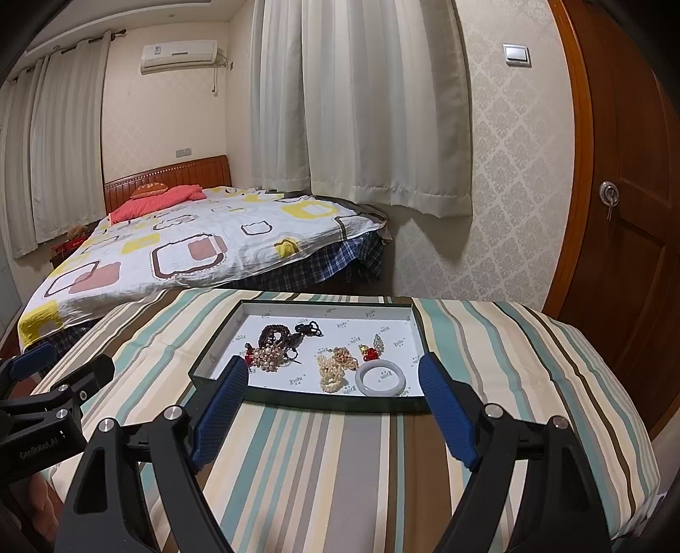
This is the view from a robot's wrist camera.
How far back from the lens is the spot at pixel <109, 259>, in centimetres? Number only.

68.8

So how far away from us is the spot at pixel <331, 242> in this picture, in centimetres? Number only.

95.6

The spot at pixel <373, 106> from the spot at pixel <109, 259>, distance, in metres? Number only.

1.141

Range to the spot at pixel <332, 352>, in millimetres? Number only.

404

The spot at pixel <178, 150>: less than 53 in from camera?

No

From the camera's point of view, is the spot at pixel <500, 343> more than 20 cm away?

Yes

